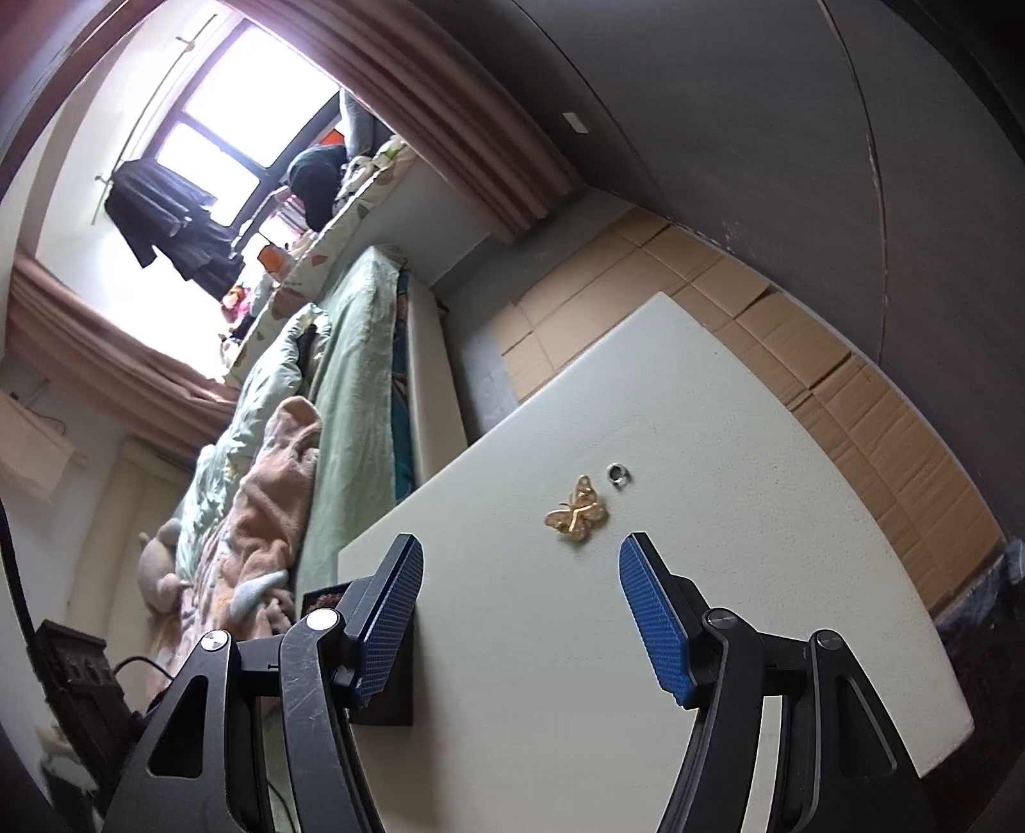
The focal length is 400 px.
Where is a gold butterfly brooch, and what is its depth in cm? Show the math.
Location: (576, 514)
Edge pixels: (561, 534), (596, 493)
Apparent span = sqrt((596 - 561)**2 + (534 - 493)**2) = 54 px
Actual span ~ 3.4 cm
Depth = focal length * actual span / apparent span = 400 * 3.4 / 54 = 25.2 cm
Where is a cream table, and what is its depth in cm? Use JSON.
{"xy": [736, 448], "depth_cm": 19.5}
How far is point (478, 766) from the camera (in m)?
0.195
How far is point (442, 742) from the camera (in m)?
0.221
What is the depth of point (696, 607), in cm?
8.1
